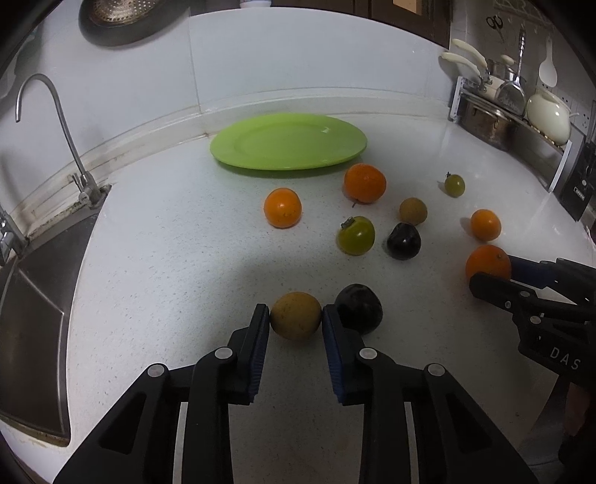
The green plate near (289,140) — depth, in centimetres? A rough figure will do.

31 centimetres.

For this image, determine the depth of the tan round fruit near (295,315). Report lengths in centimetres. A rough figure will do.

11 centimetres.

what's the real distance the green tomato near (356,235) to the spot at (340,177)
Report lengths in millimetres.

115 millimetres.

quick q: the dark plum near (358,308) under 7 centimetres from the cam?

No.

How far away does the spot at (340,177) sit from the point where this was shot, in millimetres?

245 millimetres.

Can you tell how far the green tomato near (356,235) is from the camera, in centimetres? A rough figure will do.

16 centimetres.

